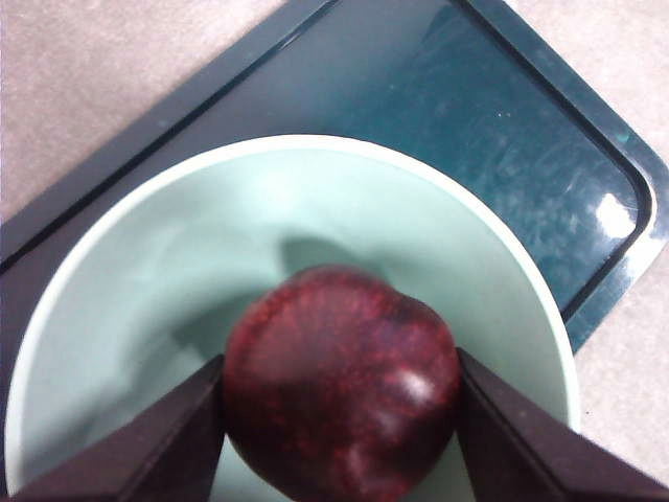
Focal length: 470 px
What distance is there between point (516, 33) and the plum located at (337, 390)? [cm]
16.1 centimetres.

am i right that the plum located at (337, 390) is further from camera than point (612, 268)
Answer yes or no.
No.

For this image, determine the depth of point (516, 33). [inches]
7.3 inches.

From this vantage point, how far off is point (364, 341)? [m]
0.098 metres.

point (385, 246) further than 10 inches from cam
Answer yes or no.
No.

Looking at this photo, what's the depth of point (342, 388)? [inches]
3.7 inches.

